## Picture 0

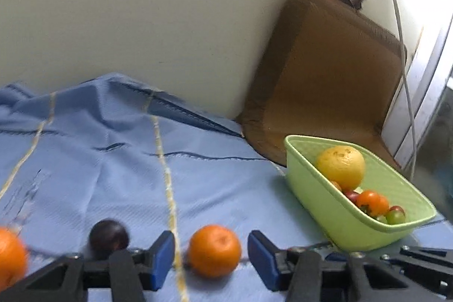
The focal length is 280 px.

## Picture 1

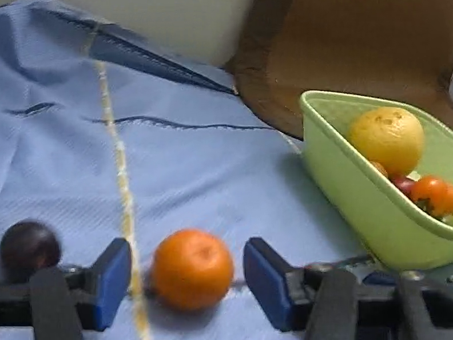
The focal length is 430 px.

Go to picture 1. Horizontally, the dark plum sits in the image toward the left.
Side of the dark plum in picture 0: left.
